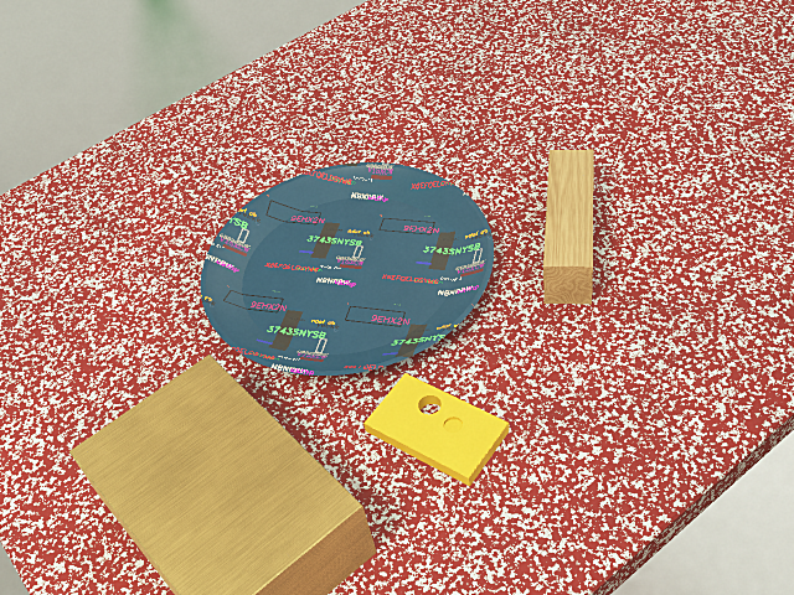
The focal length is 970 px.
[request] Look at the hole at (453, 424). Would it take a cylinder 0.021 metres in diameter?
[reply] No.
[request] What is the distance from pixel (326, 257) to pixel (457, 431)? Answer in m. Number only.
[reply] 0.219
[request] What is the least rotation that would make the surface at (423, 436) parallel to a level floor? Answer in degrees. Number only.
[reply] 0
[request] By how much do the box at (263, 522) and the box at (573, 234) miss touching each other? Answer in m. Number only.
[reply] 0.234
